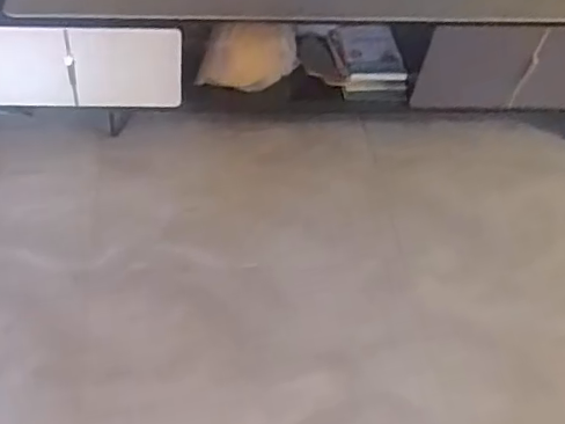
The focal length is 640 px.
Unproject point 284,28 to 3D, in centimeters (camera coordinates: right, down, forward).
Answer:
(0.3, -51.5, 179.2)

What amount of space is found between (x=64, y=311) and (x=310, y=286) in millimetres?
584

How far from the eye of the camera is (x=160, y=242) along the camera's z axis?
1623 mm

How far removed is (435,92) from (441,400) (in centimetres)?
86.6

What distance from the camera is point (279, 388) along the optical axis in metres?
1.422

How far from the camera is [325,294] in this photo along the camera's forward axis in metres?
1.548

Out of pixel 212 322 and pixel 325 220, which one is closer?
pixel 212 322

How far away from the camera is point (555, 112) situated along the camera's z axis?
1.992 metres

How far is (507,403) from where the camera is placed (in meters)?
1.467

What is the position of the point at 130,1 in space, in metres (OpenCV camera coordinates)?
(-0.394, -0.545, 1.613)

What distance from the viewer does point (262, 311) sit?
1.514 m

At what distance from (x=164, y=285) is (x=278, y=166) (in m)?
0.482

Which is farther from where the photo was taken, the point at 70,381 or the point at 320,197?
the point at 320,197

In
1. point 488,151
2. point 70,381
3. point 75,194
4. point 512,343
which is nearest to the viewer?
point 70,381

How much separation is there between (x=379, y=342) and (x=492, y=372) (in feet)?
0.833

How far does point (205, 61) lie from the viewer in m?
1.794

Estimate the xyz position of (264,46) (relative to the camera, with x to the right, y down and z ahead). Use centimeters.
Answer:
(-5.3, -46.7, 180.2)

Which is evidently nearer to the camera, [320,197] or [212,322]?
[212,322]

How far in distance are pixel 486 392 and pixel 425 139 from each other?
74.3cm

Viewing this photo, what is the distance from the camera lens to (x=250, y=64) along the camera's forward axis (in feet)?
5.950

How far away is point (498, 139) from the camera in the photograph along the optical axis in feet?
6.442

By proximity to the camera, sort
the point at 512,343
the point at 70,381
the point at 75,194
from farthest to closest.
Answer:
the point at 75,194 > the point at 512,343 > the point at 70,381

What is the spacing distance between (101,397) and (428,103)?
3.968ft
